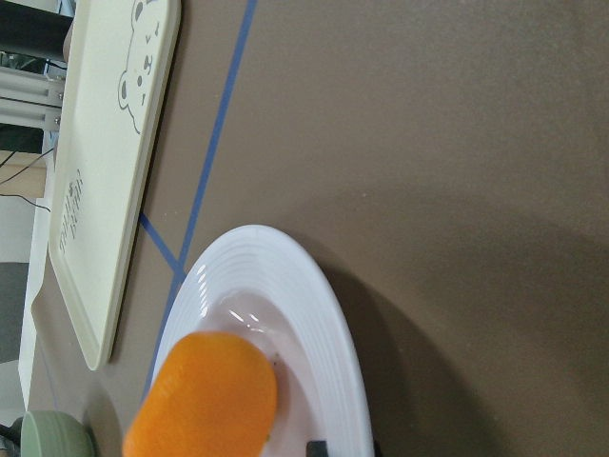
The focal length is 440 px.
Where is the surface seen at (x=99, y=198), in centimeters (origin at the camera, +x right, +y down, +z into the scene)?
(-21.7, -3.0, 46.4)

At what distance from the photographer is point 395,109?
6.94 inches

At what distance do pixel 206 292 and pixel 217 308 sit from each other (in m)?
0.012

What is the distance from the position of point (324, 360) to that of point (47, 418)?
1.503 ft

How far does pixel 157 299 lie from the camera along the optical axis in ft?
1.162

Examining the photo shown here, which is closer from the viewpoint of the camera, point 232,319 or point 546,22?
point 546,22

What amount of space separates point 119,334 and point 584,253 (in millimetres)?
404

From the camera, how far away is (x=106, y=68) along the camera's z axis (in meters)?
0.451

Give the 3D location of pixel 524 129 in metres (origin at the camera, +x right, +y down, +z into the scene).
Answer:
(0.069, -0.031, 0.138)

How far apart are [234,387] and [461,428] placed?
0.089 metres

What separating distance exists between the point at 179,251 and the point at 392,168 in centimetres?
20.0

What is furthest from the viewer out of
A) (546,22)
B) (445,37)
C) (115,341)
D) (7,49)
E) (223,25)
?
(7,49)

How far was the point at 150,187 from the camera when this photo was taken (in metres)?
0.366

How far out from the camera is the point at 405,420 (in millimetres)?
172

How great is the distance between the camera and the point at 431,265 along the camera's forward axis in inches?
6.43

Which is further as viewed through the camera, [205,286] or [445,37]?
[205,286]

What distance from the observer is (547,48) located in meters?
0.133

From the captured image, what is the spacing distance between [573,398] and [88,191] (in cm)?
49.3

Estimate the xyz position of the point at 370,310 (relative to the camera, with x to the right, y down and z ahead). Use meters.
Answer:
(0.028, 0.035, 0.185)

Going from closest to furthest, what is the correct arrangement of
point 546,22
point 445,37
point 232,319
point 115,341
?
point 546,22
point 445,37
point 232,319
point 115,341

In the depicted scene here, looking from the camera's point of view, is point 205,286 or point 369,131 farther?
point 205,286

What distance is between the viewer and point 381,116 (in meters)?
0.182

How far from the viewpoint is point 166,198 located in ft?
1.126
